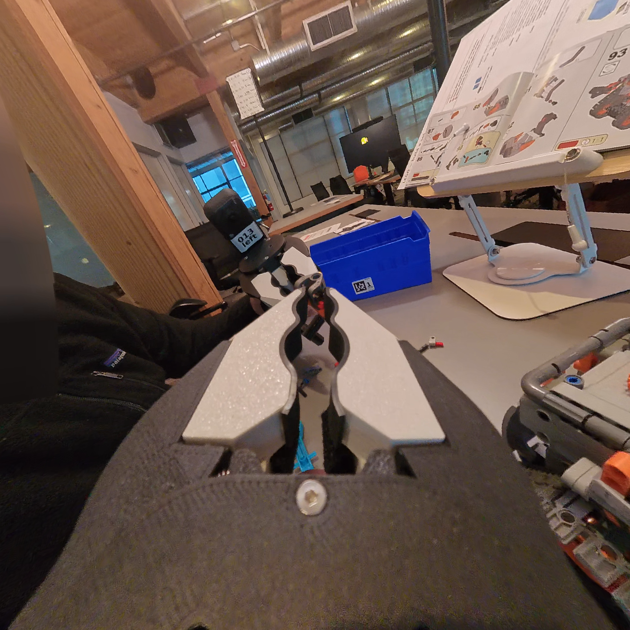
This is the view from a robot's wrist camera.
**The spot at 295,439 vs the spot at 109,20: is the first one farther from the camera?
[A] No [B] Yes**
A

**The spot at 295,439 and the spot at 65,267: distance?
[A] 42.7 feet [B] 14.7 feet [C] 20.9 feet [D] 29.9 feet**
B

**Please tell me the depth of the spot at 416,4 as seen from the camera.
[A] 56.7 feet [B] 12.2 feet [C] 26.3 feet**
B

